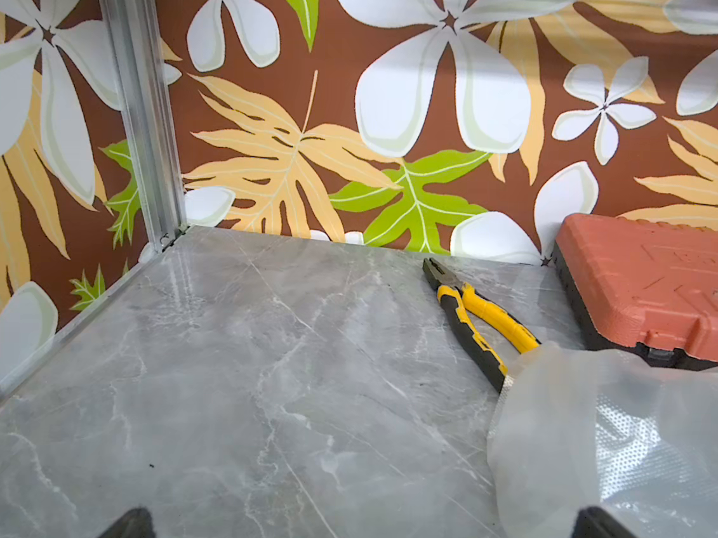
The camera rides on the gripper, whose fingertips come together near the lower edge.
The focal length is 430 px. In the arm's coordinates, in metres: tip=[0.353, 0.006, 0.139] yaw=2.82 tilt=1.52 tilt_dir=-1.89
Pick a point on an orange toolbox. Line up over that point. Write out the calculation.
Orange toolbox: at (698, 299)
Spot straight below the gripper: below the image
Gap right in the image ≈ 0.264 m
Gap up in the image ≈ 0.230 m
Image right, in the arm's axes = (cos(yaw), sin(yaw)) = (cos(2.82), sin(2.82)) = (-0.949, 0.316)
Image up, in the arm's axes = (-sin(yaw), cos(yaw)) = (-0.316, -0.949)
Move = gap right * image right + gap up * image up = 0.264 * (-0.949, 0.316) + 0.230 * (-0.316, -0.949) = (-0.323, -0.135) m
Target = tip + move = (0.353, 0.006) + (-0.323, -0.135) = (0.030, -0.129) m
Distance to move = sqrt((-0.323)^2 + (-0.135)^2) = 0.350 m
Lined up already (within 0.02 m)? 0.350 >= 0.02, so no
